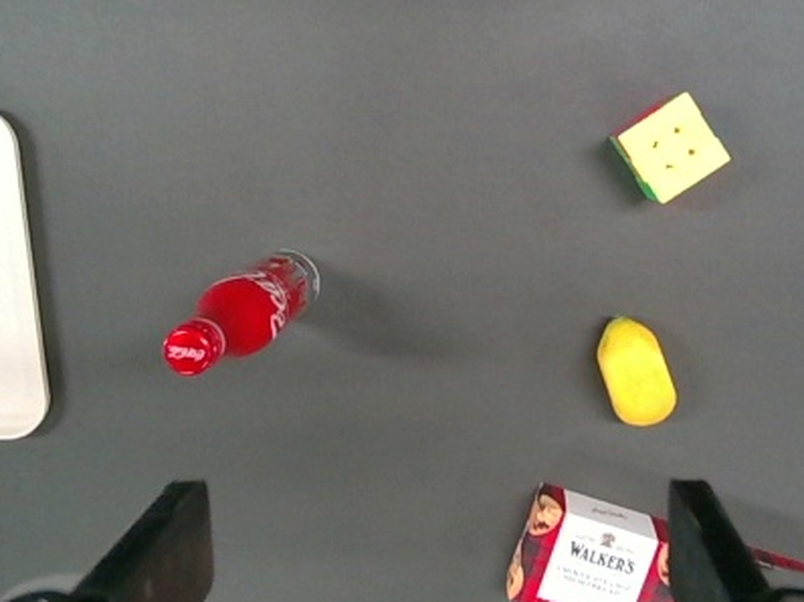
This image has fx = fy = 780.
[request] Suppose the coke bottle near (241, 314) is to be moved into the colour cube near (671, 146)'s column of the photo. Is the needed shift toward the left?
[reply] No.
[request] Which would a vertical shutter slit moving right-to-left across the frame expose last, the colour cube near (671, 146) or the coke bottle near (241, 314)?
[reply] The coke bottle.
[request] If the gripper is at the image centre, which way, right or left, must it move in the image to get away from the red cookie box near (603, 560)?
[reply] Left.
